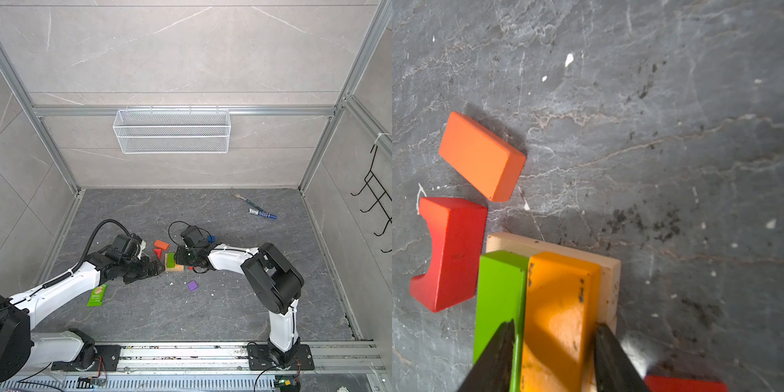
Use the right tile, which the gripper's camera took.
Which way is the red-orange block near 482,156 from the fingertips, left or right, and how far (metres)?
0.040 m left
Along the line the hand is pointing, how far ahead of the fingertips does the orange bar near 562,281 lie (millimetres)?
roughly 6 mm
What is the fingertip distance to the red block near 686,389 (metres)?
roughly 0.055 m
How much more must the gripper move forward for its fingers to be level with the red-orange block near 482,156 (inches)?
roughly 2.7 in
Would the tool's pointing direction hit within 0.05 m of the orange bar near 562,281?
yep
